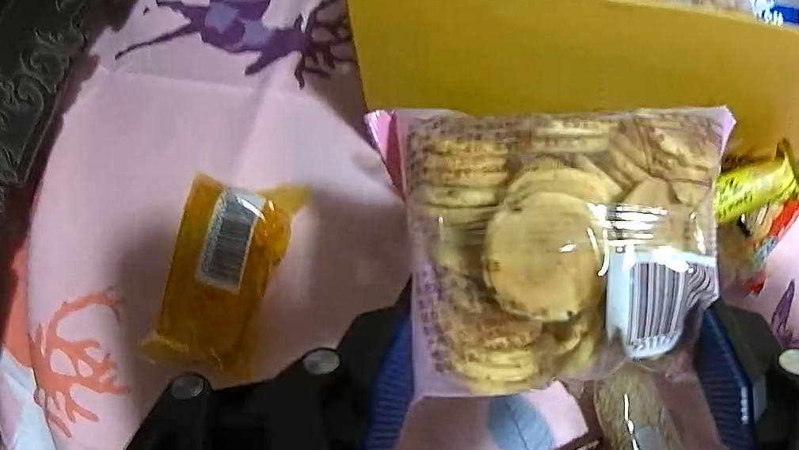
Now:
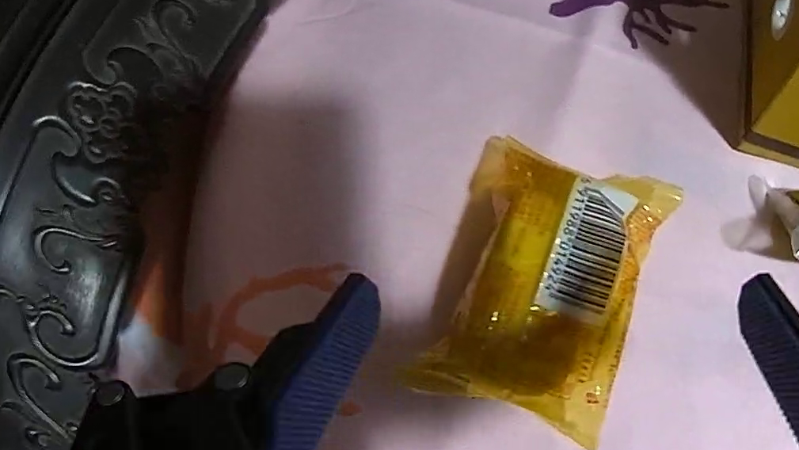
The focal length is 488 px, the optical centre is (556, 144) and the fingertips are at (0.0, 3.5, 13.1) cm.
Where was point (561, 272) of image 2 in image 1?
[210, 257]
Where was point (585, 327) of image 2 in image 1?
[227, 293]
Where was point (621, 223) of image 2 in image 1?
[250, 217]
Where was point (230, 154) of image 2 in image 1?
[43, 217]
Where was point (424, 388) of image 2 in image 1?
[156, 357]
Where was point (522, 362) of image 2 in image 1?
[191, 322]
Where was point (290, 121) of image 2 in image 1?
[75, 188]
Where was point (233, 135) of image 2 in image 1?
[46, 205]
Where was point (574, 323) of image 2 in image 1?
[219, 291]
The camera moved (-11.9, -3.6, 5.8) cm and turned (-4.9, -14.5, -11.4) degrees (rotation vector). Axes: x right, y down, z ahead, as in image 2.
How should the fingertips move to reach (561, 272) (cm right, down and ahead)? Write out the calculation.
Same point in image 1: (210, 257)
Lens distortion: too large to triangulate
Depth by eye ≈ 16.2 cm
Right of the camera = (x - centre x) * depth / focal length = (561 - 556) * 16.2 / 488 = 0.2 cm
Down from the camera = (y - centre y) * depth / focal length = (272 - 144) * 16.2 / 488 = 4.2 cm
Offset = (right, down, depth) - fingertips = (0.2, 4.2, 16.2) - (0.0, 3.5, 13.1) = (0.2, 0.7, 3.1) cm
If I closed now, would that point be between the fingertips? no
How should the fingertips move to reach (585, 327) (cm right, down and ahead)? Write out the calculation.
Same point in image 1: (227, 293)
Lens distortion: too large to triangulate
Depth by eye ≈ 15.6 cm
Right of the camera ≈ 1.0 cm
Down from the camera ≈ 6.2 cm
Offset = (right, down, depth) - fingertips = (1.0, 6.2, 15.6) - (0.0, 3.5, 13.1) = (1.0, 2.7, 2.5) cm
If I closed now, would that point be between the fingertips? no
